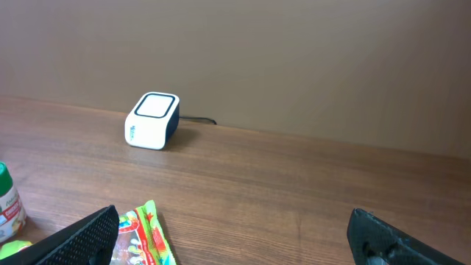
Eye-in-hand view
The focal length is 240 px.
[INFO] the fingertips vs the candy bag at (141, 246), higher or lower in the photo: higher
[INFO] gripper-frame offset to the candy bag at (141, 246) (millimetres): 100 to the left, 150 down and 110 forward
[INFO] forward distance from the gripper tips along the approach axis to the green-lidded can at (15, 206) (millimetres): 150
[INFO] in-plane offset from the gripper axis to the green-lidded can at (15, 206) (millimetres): 265 to the left and 131 down
